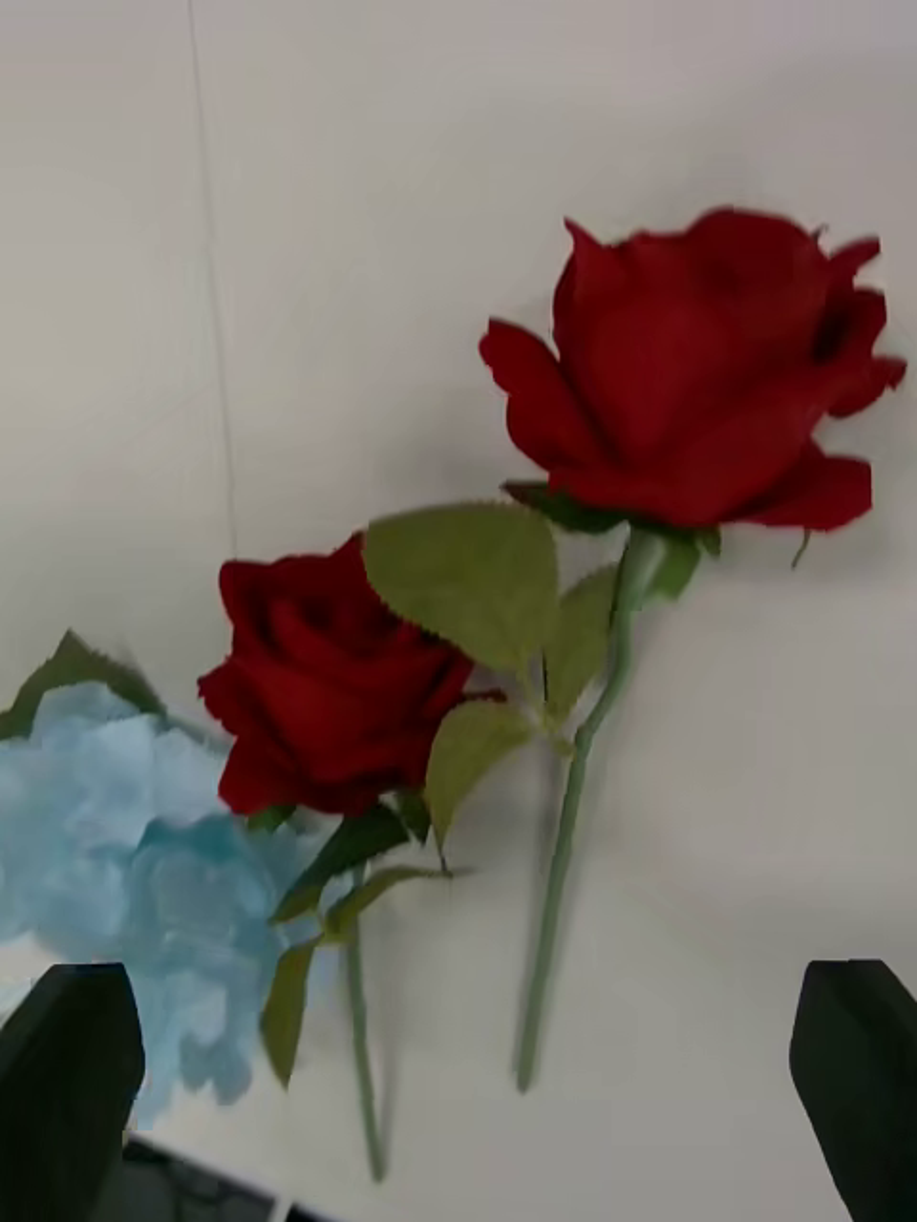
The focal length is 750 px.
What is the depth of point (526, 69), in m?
0.191
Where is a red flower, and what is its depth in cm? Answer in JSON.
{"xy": [314, 684], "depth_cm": 19.3}
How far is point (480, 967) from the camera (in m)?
0.289
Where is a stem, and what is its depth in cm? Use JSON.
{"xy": [354, 961], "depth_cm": 31.0}
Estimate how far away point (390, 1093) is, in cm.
33.0
